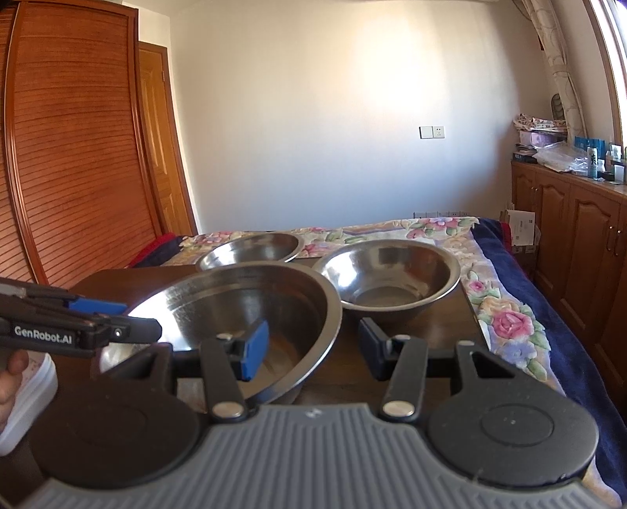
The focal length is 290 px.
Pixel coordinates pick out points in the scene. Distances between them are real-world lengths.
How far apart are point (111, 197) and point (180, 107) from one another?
1468mm

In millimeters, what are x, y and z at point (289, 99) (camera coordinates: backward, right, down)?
(-1866, -195, -1140)

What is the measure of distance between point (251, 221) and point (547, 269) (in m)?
2.156

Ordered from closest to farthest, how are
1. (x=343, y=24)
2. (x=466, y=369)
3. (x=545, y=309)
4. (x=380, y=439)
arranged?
(x=380, y=439) < (x=466, y=369) < (x=545, y=309) < (x=343, y=24)

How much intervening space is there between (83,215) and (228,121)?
1.476 m

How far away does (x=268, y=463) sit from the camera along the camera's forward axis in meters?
0.041

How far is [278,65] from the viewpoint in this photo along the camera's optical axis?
1.776 metres

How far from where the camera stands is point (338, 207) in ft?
6.889

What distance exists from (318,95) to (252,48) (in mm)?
680

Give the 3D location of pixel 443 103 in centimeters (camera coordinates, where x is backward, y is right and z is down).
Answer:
(-164.0, 86.6, -104.9)

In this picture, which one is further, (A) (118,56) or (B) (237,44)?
(B) (237,44)

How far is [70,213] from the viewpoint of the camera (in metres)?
0.806

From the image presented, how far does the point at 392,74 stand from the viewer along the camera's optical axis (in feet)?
5.403

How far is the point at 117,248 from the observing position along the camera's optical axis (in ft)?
3.474

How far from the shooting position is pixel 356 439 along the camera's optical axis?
46mm

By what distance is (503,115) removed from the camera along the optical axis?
60.69 inches

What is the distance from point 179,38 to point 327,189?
76.66 inches

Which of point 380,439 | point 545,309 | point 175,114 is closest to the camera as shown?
point 380,439

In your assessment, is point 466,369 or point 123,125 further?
point 123,125

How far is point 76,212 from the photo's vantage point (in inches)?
32.79

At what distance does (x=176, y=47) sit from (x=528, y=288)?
2.925 meters

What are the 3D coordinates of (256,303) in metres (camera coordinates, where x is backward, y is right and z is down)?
(-0.209, -0.044, 0.034)

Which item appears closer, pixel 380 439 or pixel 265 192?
pixel 380 439
